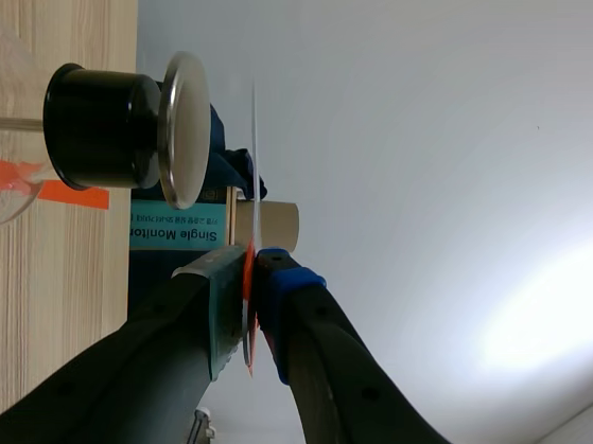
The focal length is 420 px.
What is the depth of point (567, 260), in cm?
131.4
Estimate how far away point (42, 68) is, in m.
0.303
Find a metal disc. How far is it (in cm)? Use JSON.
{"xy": [185, 129], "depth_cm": 12.6}
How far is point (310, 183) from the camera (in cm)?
117.1
